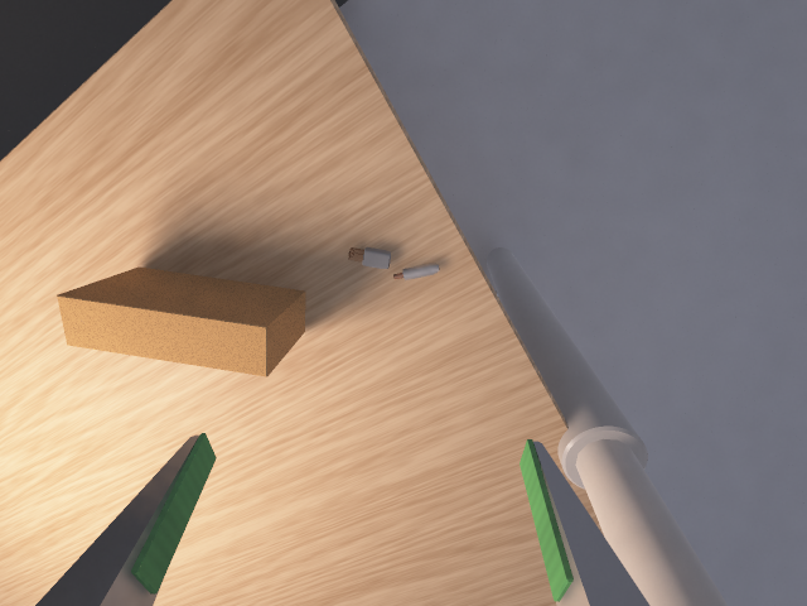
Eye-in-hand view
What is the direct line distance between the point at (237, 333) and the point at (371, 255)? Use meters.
0.141
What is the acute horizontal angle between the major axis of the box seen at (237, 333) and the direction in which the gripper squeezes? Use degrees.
6
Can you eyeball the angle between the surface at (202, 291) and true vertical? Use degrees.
0
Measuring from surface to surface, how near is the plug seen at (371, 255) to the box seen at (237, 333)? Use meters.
0.063
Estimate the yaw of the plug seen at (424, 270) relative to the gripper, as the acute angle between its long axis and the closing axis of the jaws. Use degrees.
15
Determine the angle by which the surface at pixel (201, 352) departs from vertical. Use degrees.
90
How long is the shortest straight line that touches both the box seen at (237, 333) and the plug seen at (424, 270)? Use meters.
0.098
